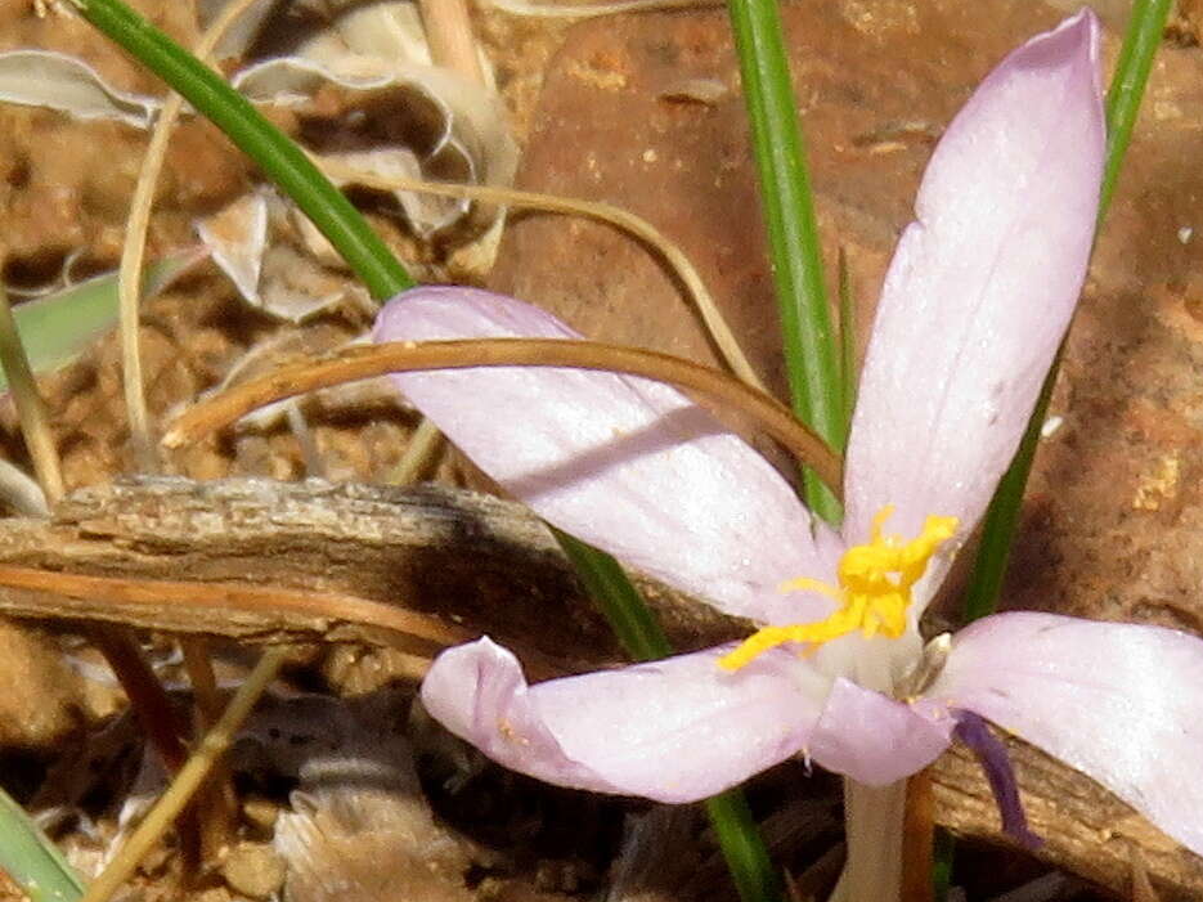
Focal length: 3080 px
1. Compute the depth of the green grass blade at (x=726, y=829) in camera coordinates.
I'd say 11.9 cm.
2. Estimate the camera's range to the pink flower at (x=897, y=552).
10.3 cm.
